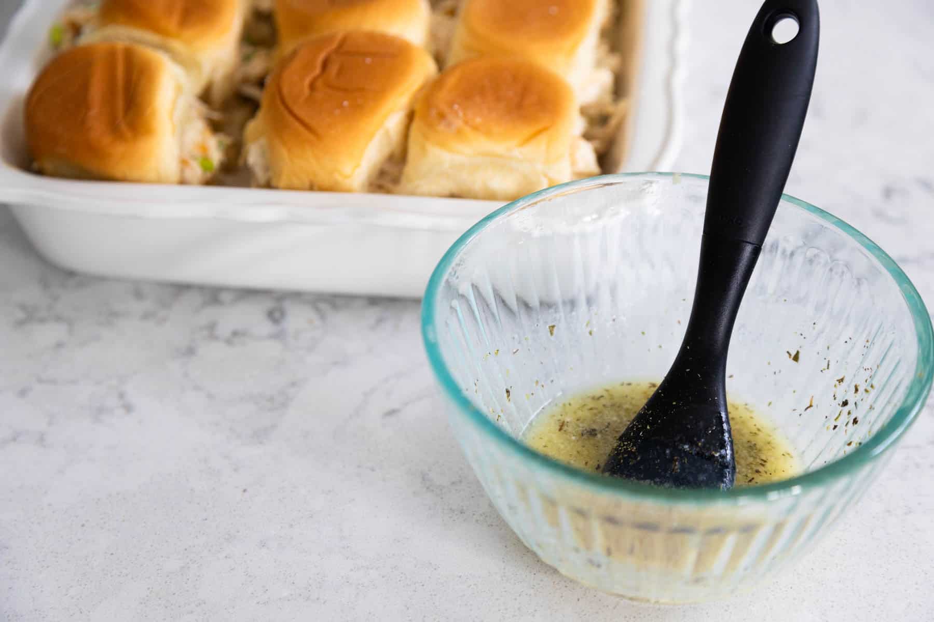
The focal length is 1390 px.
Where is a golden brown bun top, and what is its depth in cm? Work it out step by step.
Position in the image: (343, 88)
Opposite edges: (264, 115), (429, 56)
Span in pixels = sqrt((429 - 264)^2 + (115 - 56)^2) = 175 px
Physical span: about 6.3 cm
Depth = focal length * physical span / span in pixels = 1390 * 6.3 / 175 = 50.0 cm
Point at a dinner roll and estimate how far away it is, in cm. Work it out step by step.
Position in the image: (119, 118)
Opposite edges: (27, 96), (216, 141)
Span in pixels = sqrt((216 - 27)^2 + (141 - 96)^2) = 194 px
Physical span: about 7.0 cm
Depth = focal length * physical span / span in pixels = 1390 * 7.0 / 194 = 50.2 cm
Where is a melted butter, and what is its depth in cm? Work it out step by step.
Position in the image: (620, 405)
Opposite edges: (534, 420), (792, 451)
Span in pixels = sqrt((792 - 534)^2 + (451 - 420)^2) = 260 px
Physical span: about 7.9 cm
Depth = focal length * physical span / span in pixels = 1390 * 7.9 / 260 = 42.2 cm
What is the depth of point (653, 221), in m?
0.442
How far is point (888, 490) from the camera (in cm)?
43.5
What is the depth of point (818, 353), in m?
0.432
